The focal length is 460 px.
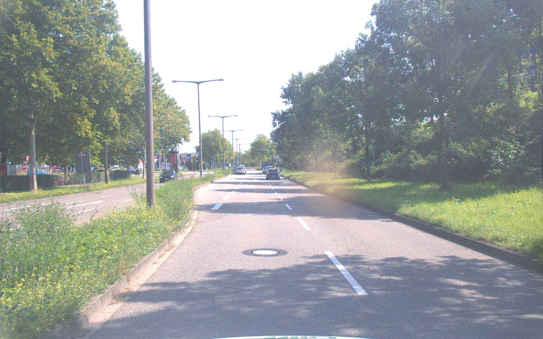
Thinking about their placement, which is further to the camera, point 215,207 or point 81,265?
point 215,207

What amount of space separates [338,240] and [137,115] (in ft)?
132

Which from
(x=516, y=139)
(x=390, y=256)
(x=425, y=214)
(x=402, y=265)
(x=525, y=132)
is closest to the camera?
(x=402, y=265)

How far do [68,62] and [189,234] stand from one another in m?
23.9

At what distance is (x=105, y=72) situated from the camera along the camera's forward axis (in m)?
30.4

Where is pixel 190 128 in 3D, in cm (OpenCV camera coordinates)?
(-1413, -608, 7549)

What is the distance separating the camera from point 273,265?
718 cm

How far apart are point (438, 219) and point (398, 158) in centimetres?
2679

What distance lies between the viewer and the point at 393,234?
10858mm

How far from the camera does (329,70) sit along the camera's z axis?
36287mm

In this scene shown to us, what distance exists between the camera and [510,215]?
36.3 feet

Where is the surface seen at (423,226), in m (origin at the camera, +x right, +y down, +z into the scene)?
(3.87, 1.51, 12.01)

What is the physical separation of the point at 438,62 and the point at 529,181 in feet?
19.6

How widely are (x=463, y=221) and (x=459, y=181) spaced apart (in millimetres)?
15266

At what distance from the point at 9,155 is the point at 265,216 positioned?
132 ft

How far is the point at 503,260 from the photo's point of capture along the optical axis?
786 centimetres

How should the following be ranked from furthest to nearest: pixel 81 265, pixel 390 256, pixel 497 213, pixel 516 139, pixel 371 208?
pixel 516 139, pixel 371 208, pixel 497 213, pixel 390 256, pixel 81 265

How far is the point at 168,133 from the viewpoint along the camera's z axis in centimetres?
6235

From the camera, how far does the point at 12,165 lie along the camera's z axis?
43.3 metres

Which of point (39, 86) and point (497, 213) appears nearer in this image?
point (497, 213)

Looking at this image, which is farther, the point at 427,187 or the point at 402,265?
the point at 427,187

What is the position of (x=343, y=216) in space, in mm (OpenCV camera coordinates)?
(2189, 1544, 14769)

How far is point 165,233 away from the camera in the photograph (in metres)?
8.61
